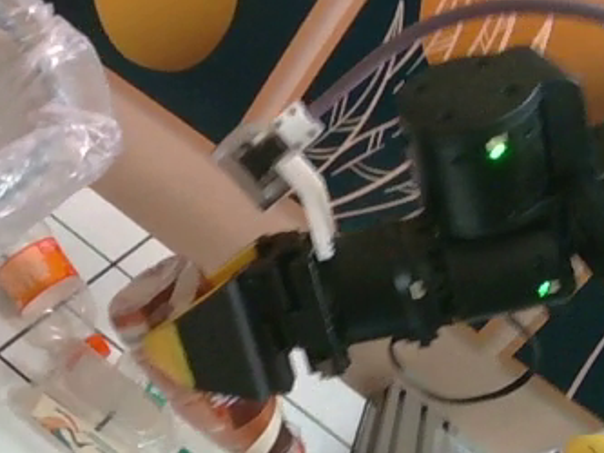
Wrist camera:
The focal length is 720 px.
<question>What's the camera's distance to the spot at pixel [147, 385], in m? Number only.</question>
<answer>0.56</answer>
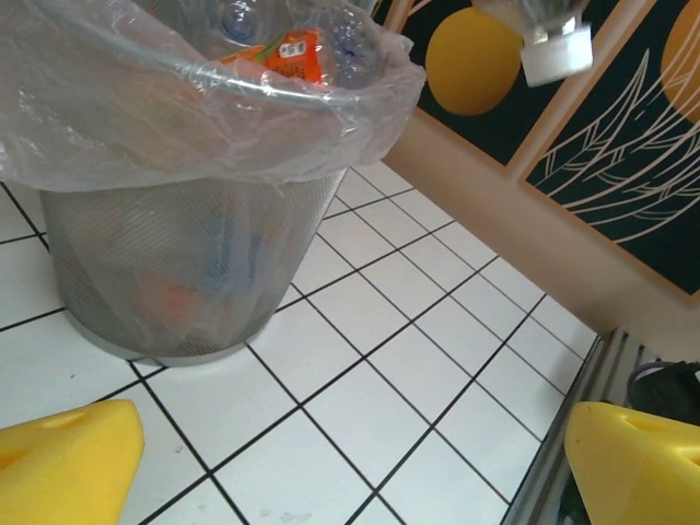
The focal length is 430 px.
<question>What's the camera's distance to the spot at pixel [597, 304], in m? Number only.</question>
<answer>0.74</answer>
